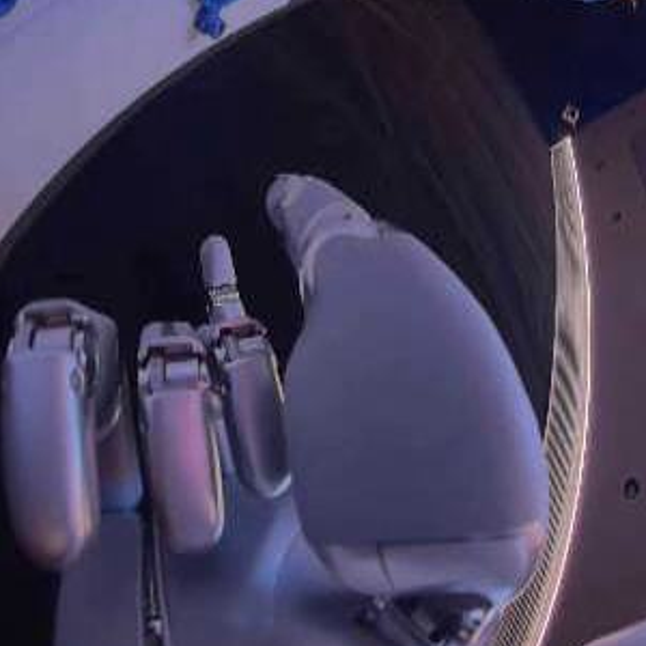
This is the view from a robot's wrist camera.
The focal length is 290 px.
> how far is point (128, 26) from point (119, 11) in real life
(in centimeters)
1.6
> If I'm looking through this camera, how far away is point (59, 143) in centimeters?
12.9
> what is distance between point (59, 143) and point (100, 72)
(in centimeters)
4.9
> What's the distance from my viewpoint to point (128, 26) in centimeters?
11.8
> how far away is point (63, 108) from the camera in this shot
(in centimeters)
11.4
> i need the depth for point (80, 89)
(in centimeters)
11.8
